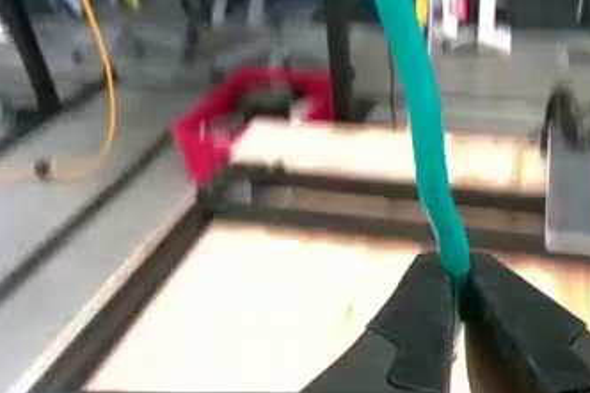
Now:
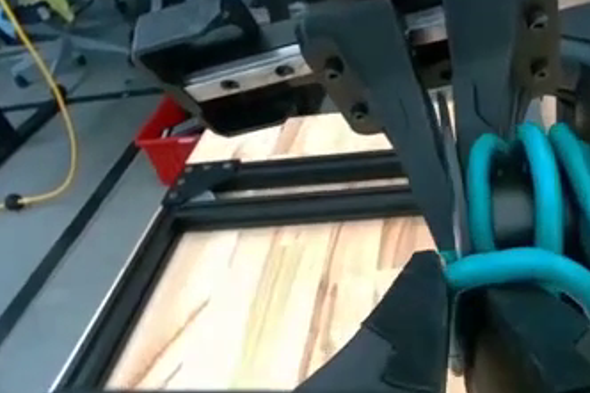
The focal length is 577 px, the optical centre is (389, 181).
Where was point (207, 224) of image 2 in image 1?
[236, 219]
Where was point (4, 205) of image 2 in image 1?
[32, 168]
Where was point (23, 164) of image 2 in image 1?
[61, 136]
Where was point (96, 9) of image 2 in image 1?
[162, 2]
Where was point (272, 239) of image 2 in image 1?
[302, 242]
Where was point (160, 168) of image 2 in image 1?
[191, 162]
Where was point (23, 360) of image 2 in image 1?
[17, 326]
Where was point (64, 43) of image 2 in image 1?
[125, 29]
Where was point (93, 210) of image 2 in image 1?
[117, 192]
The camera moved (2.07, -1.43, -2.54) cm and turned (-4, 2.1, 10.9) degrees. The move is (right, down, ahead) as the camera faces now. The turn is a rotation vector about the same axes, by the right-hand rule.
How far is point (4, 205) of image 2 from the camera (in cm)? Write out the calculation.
Same point in image 1: (32, 168)
Lens distortion: small
Corrected for the turn = (32, 168) rotated by (4, -2.1, -10.9) degrees = (2, 199)
Shift in y = 199 - 205 = -6 px, too small to triangulate
Estimated depth: about 217.1 cm
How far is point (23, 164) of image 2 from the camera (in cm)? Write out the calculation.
Same point in image 1: (61, 136)
Lens distortion: small
Corrected for the turn = (61, 136) rotated by (4, -2.1, -10.9) degrees = (25, 161)
Shift in y = 161 - 164 = -3 px, too small to triangulate
Estimated depth: about 240.0 cm
